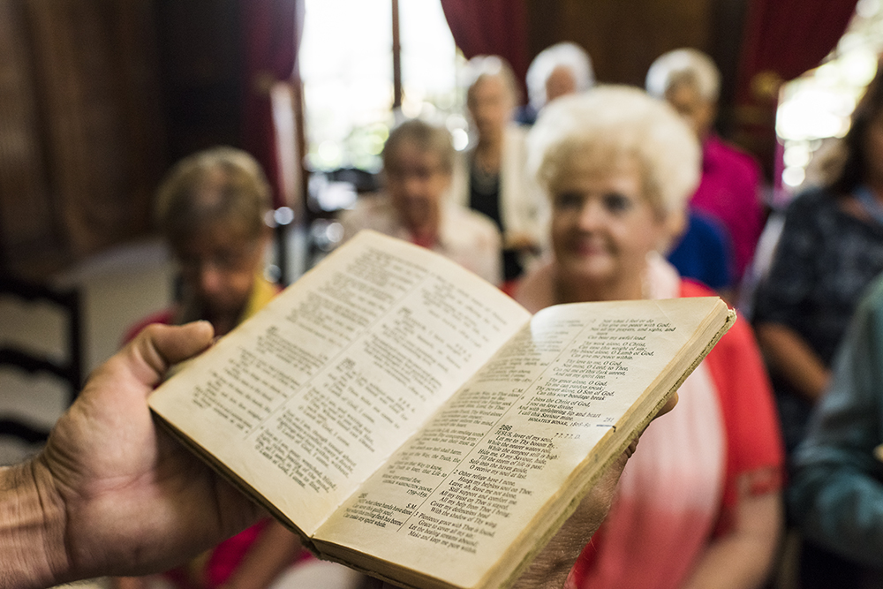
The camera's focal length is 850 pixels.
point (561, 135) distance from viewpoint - 1157 mm
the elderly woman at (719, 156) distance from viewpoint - 2294 mm
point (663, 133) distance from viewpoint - 1151 mm
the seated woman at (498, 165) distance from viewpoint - 2273 mm
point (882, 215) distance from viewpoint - 1462 mm
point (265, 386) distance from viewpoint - 745 mm
